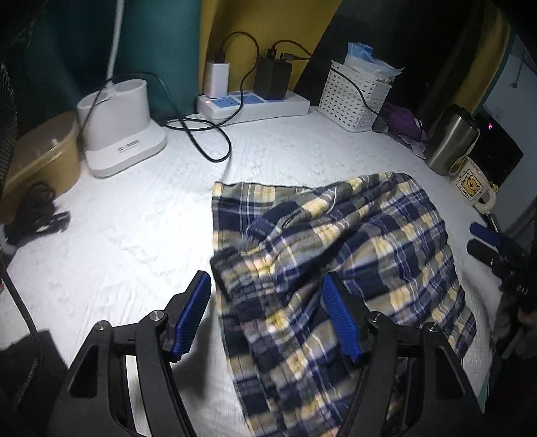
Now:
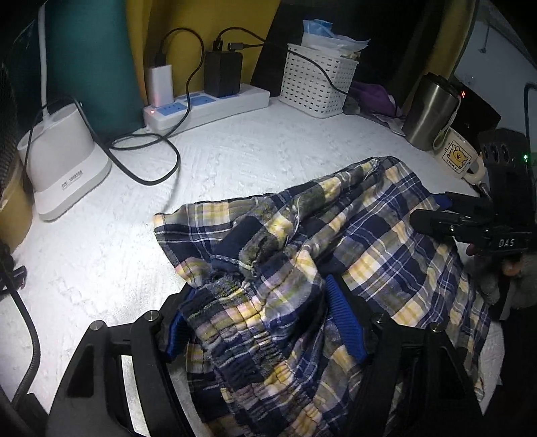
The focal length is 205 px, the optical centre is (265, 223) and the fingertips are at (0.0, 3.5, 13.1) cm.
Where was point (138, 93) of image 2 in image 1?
[197, 83]
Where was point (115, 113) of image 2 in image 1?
[173, 96]
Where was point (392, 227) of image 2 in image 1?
[400, 227]
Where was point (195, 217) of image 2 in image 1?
[247, 194]
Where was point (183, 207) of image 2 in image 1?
[239, 184]
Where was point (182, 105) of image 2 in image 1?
[234, 100]
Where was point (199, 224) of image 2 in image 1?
[250, 199]
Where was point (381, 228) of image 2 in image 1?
[392, 225]
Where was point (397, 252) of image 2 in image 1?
[405, 245]
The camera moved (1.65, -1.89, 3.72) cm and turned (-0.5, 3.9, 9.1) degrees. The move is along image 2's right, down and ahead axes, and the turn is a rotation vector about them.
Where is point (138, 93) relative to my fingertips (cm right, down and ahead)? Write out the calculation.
Same point in image 1: (197, 83)
Lens distortion: too large to triangulate
Estimated depth ~ 18.0 cm
Right of the camera ~ -15.6 cm
Down from the camera ~ -15.9 cm
From the fingertips = (right, down, depth) - fingertips = (-15.6, -15.9, 18.0) - (0.0, 3.5, 13.1) = (-15.6, -19.4, 4.9) cm
Between the fingers? no
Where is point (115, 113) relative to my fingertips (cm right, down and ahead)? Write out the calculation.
Same point in image 1: (173, 96)
Lens distortion: too large to triangulate
Estimated depth ~ 16.9 cm
Right of the camera ~ -17.8 cm
Down from the camera ~ -13.0 cm
From the fingertips = (right, down, depth) - fingertips = (-17.8, -13.0, 16.9) - (0.0, 3.5, 13.1) = (-17.8, -16.5, 3.8) cm
Between the fingers? no
